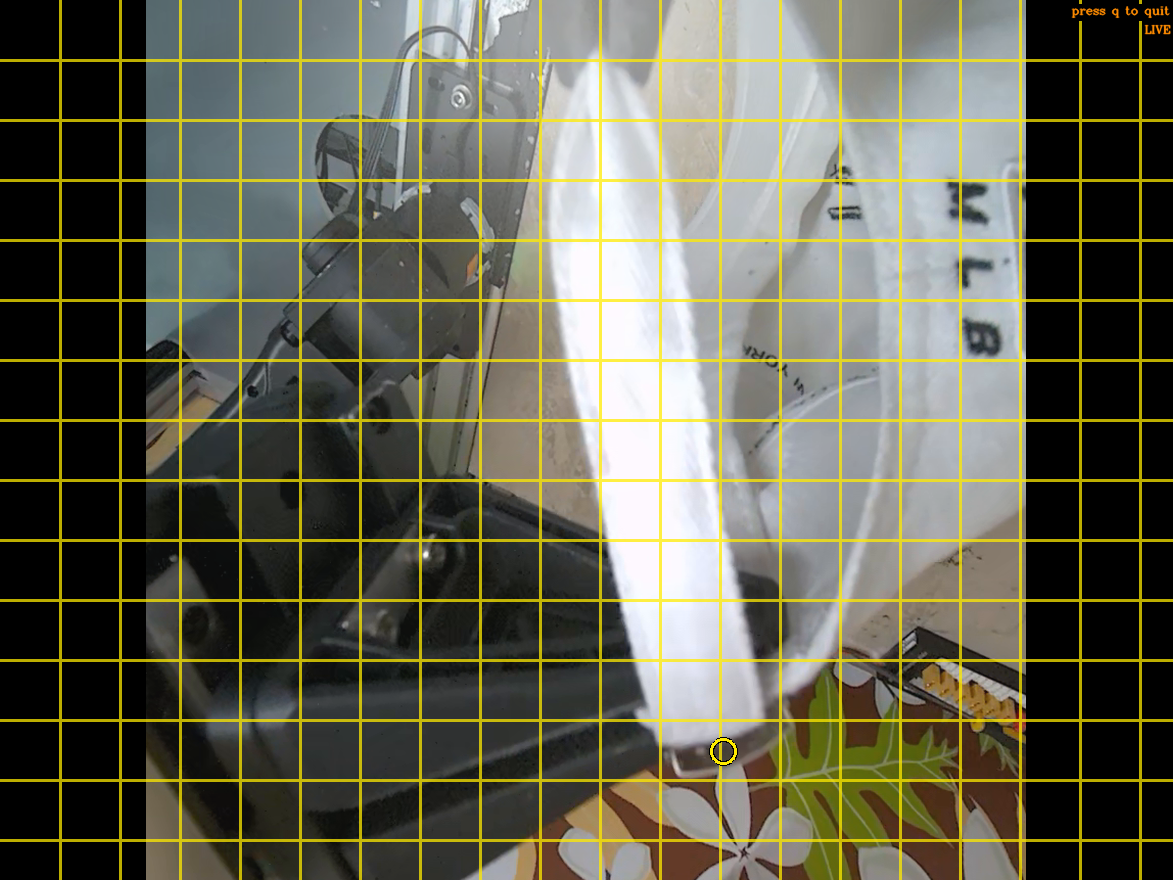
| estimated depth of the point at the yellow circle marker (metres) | 0.103 |
